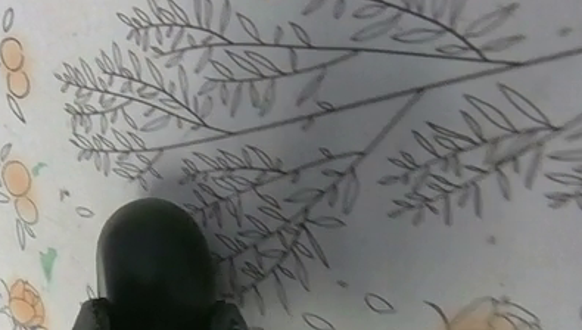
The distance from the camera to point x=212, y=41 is 13.9 cm.
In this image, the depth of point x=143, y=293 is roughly 12.6 cm.
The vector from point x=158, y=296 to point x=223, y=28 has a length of 5.8 cm.
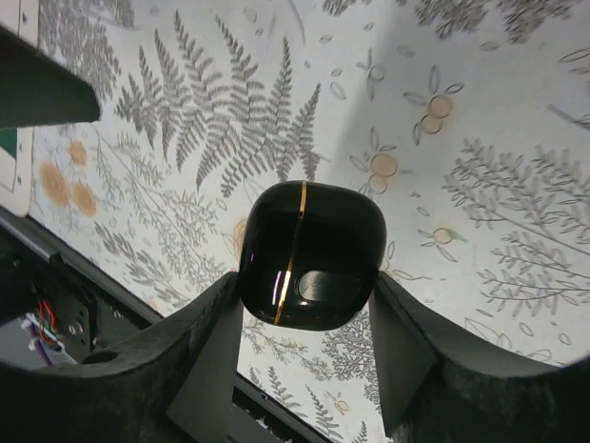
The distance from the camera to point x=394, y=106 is 18.3 cm.
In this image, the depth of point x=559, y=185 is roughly 15.8 cm.
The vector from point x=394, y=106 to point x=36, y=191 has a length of 33.9 cm.
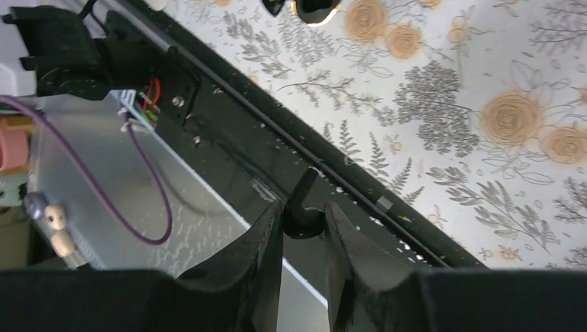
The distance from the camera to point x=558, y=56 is 23.0 cm.
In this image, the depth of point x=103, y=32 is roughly 50.1 cm.
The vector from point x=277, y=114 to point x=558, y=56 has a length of 25.1 cm.
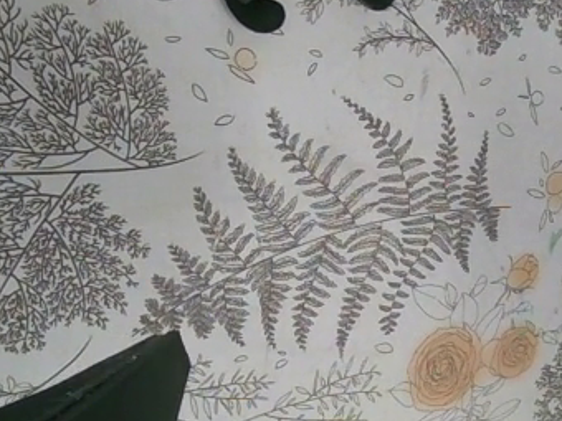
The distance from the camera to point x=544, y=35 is 29.2 cm.
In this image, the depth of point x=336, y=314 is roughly 28.0 cm.
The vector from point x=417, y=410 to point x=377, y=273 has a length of 7.1 cm.
